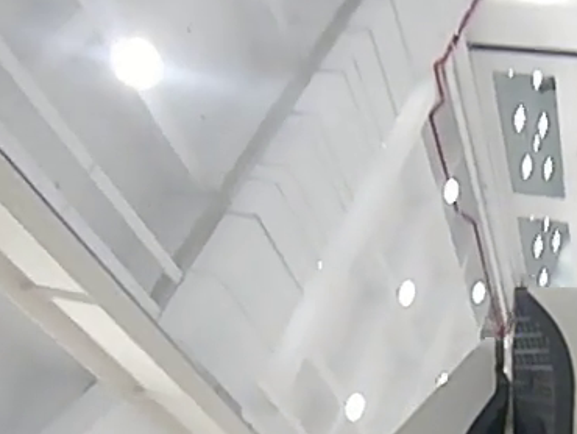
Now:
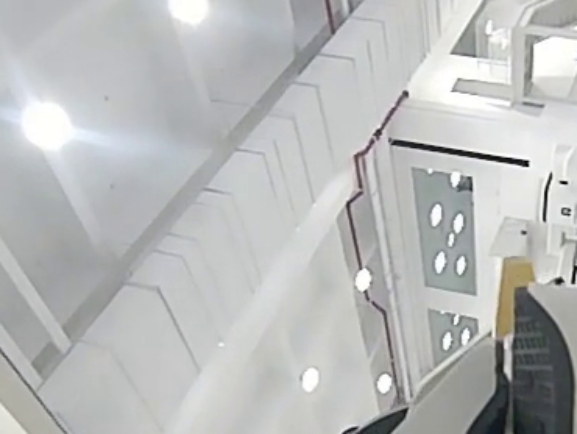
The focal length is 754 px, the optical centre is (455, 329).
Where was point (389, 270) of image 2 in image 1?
[475, 180]
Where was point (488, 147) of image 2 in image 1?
[570, 43]
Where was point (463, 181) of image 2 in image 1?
[546, 81]
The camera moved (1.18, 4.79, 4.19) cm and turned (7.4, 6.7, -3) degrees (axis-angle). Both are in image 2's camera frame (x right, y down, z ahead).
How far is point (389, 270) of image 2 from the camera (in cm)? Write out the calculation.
Match in image 1: (475, 180)
Lens distortion: small
Without the rotation = (475, 180) rotated by (-7.4, -6.7, 3) degrees = (392, 278)
Parallax in y = 278 - 270 = 8 px, too small to triangulate
Depth by eye ≈ 613.2 cm
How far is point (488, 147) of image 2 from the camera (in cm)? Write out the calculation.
Match in image 1: (570, 43)
Lens distortion: small
Without the rotation = (570, 43) rotated by (-7.4, -6.7, 3) degrees = (490, 156)
Parallax in y = 156 - 147 = 9 px, too small to triangulate
Depth by eye ≈ 551.0 cm
